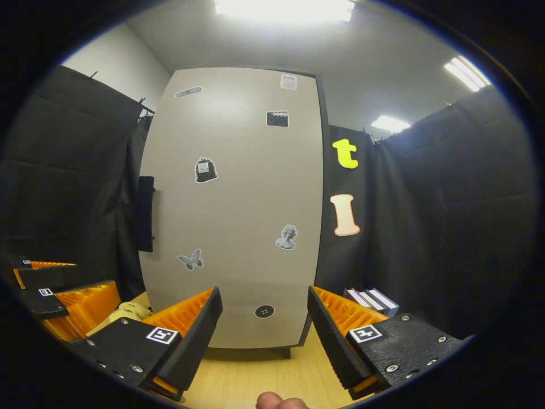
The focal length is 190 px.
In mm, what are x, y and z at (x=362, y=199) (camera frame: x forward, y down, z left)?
(1098, -39, -592)

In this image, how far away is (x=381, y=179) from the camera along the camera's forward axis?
97.0 centimetres

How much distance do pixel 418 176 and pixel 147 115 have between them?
2022 millimetres

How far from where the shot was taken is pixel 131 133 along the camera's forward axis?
0.996 meters

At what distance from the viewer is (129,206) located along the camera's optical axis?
0.899 m

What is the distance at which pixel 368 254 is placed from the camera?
97.3 cm

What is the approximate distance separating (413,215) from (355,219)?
1.360ft

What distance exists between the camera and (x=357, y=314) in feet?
0.271

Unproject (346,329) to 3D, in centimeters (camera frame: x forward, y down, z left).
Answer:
(7.3, 7.8, -4.2)

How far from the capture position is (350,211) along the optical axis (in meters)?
1.146

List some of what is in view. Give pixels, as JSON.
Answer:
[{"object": "cabinet door", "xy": [234, 199]}, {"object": "dark handle", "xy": [145, 213]}]

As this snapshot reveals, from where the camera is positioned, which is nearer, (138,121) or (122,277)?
(122,277)

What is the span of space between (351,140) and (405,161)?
22.14 inches

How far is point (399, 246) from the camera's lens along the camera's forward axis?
31.02 inches

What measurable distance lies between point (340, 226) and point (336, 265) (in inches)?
11.74

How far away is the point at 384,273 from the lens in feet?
2.727

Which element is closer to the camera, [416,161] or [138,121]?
[416,161]
